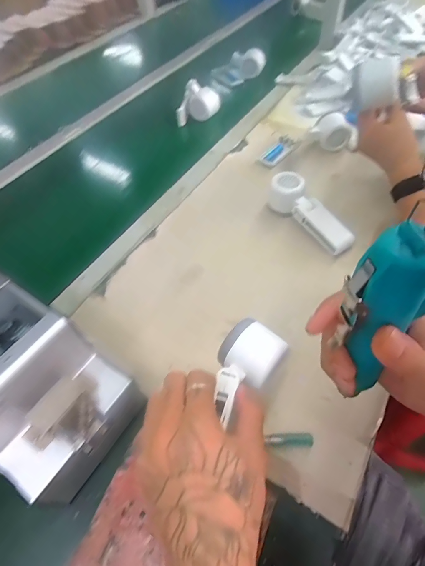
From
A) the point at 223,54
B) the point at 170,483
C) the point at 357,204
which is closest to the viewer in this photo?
the point at 170,483

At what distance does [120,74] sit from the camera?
4.257 feet

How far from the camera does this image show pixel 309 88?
772 mm

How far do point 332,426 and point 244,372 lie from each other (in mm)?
135

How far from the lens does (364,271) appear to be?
18.2cm

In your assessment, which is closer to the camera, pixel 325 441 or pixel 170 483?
pixel 170 483

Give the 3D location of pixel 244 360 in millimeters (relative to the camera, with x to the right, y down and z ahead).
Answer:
(32, 76, 320)

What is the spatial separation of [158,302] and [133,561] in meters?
0.286

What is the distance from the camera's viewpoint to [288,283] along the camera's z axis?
0.486 metres

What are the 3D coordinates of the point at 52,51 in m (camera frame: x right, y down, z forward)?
(-0.529, -0.769, 1.085)

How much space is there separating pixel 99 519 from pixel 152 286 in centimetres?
28.2

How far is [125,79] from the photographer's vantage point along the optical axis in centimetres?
131.6

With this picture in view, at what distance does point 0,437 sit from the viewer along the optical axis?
28.7 centimetres

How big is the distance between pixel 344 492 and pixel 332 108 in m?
0.721

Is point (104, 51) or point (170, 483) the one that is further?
point (104, 51)

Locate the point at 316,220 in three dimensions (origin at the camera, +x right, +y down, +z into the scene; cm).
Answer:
(16.0, -9.7, 50.6)

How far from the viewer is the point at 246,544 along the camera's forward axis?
0.660 ft

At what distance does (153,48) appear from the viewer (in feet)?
3.984

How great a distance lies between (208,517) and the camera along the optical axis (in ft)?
0.658

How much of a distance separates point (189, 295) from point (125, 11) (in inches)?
48.43

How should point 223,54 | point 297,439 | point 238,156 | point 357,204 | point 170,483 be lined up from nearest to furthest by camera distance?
point 170,483 → point 297,439 → point 357,204 → point 238,156 → point 223,54

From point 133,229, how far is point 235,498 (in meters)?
0.454

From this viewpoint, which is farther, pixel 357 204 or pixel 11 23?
pixel 11 23
